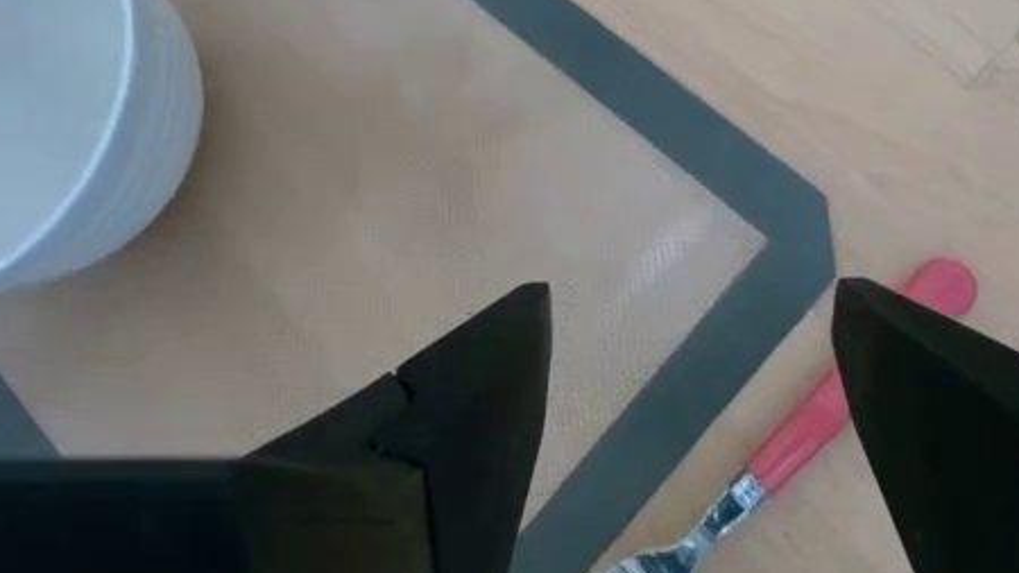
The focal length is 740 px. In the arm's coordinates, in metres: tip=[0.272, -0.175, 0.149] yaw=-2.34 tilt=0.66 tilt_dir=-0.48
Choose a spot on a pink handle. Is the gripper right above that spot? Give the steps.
Pink handle: pixel (832, 429)
Spot straight below the gripper: (744, 350)
Gap right in the image ≈ 0.027 m
Gap up in the image ≈ -0.025 m
Image right, in the arm's axes = (cos(yaw), sin(yaw)) = (cos(-2.34), sin(-2.34)) = (-0.696, -0.718)
Image up, in the arm's axes = (-sin(yaw), cos(yaw)) = (0.718, -0.696)
Move = gap right · image right + gap up · image up = 0.027 · (-0.696, -0.718) + (-0.025) · (0.718, -0.696) = (-0.037, -0.002) m
New position = tip + move = (0.272, -0.175) + (-0.037, -0.002) = (0.235, -0.177) m
Length of the move = √((-0.037)² + (-0.002)²) = 0.037 m
Lined up (within 0.02 m)? 0.037 ≥ 0.02, so no
